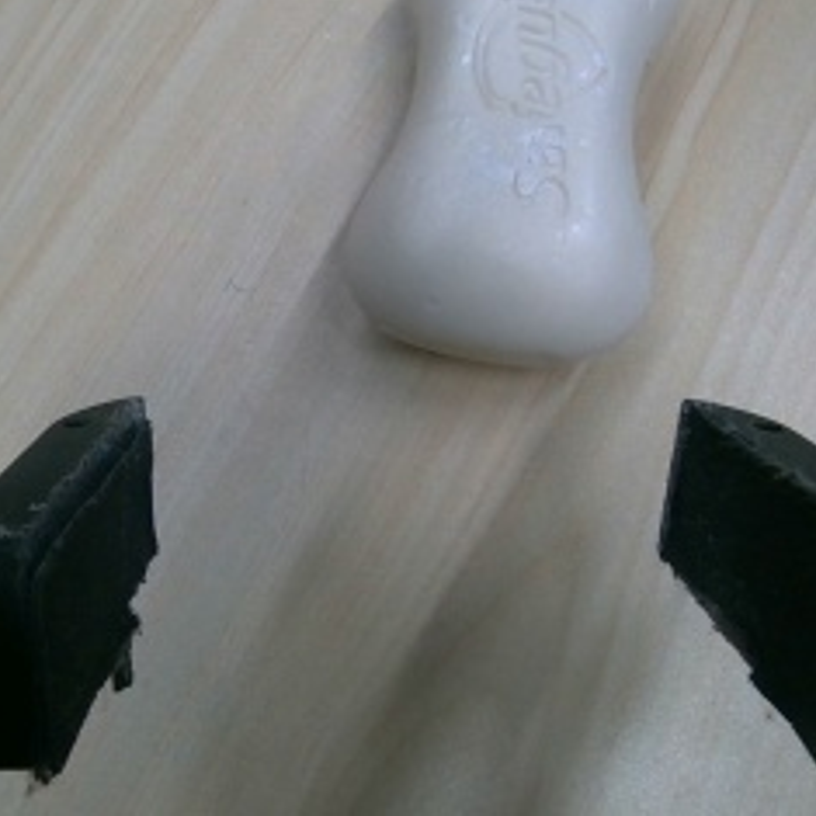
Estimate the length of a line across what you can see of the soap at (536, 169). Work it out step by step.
Physical size ≈ 4.1 cm
Edge pixels: (387, 156), (636, 178)
Size in pixels = √((636 − 387)² + (178 − 156)²) = 250 px
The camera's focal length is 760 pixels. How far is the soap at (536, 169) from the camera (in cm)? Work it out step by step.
Distance from the camera = focal length × physical size / size in pixels = 760 × 4.1 / 250 = 12.5 cm
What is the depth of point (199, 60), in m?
0.169
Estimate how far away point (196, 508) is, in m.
0.144
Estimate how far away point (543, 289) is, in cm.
11.8
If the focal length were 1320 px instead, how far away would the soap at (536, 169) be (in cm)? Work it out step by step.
Distance from the camera = focal length × physical size / size in pixels = 1320 × 4.1 / 250 = 21.6 cm
